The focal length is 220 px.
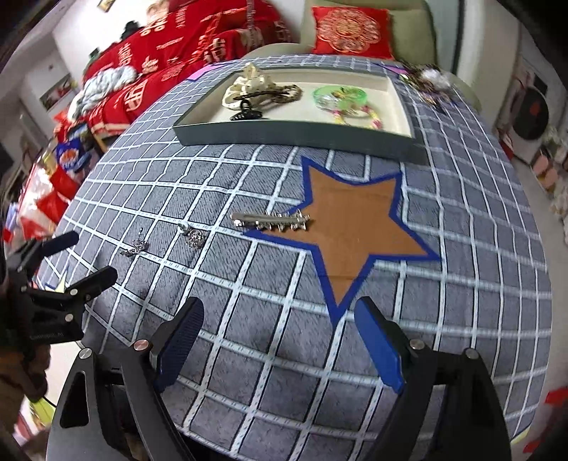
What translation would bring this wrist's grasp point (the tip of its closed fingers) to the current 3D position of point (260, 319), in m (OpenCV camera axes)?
(-0.014, 0.018, 0.017)

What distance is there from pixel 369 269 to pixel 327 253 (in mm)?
34

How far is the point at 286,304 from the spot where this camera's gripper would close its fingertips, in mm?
21

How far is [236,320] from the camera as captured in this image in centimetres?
14.7

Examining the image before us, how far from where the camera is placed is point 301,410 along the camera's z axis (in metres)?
0.113

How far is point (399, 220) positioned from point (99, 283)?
25.7 centimetres

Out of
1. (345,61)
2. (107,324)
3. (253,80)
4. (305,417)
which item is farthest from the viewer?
(345,61)

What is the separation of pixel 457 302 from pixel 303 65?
53.1cm

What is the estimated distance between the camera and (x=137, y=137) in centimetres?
32.0

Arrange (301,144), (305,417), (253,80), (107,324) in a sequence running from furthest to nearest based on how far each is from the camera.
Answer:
(253,80) → (301,144) → (107,324) → (305,417)

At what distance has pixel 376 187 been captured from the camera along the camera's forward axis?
0.185 m

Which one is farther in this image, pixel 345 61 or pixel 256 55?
pixel 256 55

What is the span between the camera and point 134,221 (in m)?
0.211

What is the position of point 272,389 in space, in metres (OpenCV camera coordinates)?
(-0.004, 0.098, 0.122)

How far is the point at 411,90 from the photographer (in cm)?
28.7

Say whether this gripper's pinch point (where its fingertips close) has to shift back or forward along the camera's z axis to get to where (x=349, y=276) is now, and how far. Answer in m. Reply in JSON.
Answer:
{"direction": "forward", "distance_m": 0.022}

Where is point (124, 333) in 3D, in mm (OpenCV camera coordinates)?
(-141, 84, 151)

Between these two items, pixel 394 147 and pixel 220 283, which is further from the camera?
pixel 394 147

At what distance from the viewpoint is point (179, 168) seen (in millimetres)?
236

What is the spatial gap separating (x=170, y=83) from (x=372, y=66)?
115.4 centimetres

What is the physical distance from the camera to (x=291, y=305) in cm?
14.8

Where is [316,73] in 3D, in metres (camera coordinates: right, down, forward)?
(0.067, -0.296, 0.294)

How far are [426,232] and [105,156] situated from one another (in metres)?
0.533

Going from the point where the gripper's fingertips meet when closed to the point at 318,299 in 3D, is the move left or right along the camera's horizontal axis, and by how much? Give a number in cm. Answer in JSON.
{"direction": "right", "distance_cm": 2.7}

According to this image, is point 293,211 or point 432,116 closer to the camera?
point 293,211

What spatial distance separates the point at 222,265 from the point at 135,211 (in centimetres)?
14.8

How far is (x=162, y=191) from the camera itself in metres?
0.226
